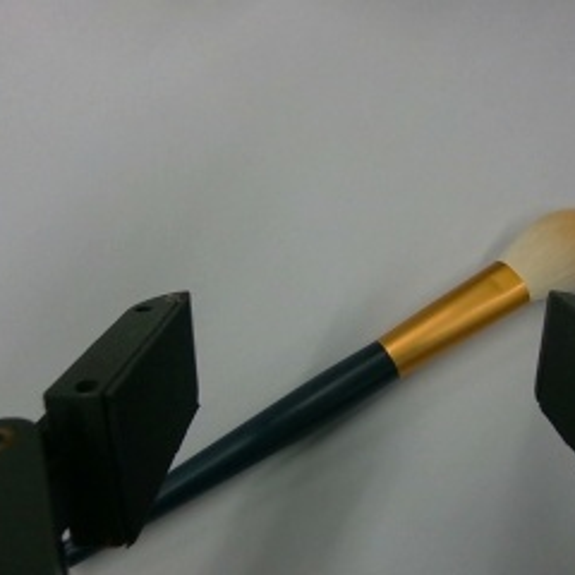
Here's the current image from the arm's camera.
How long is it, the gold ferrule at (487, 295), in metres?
Approximately 0.045 metres
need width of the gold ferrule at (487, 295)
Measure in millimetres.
Approximately 13 millimetres
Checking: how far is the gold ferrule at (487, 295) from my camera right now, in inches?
Approximately 6.1 inches
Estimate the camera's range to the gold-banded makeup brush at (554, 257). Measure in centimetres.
Approximately 15.3 centimetres
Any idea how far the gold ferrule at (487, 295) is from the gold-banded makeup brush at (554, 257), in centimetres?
Approximately 2.3 centimetres
